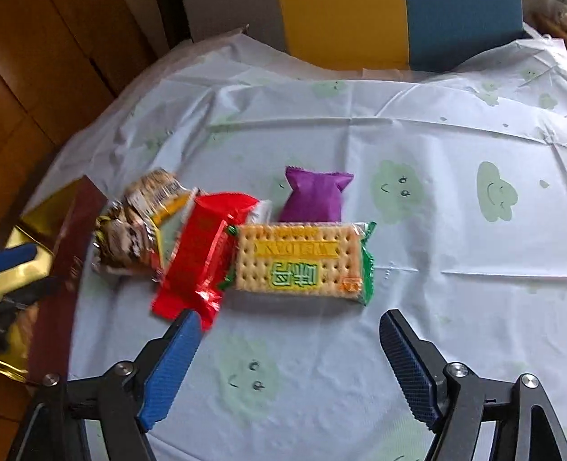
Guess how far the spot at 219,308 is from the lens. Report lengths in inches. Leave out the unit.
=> 8.0
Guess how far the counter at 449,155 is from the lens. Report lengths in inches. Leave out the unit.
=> 8.9
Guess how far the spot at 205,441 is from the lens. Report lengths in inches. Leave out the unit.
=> 5.8
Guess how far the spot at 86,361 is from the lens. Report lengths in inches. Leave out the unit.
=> 8.1
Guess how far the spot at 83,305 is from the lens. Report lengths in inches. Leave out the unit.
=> 9.5
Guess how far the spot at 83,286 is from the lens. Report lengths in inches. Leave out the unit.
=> 10.1
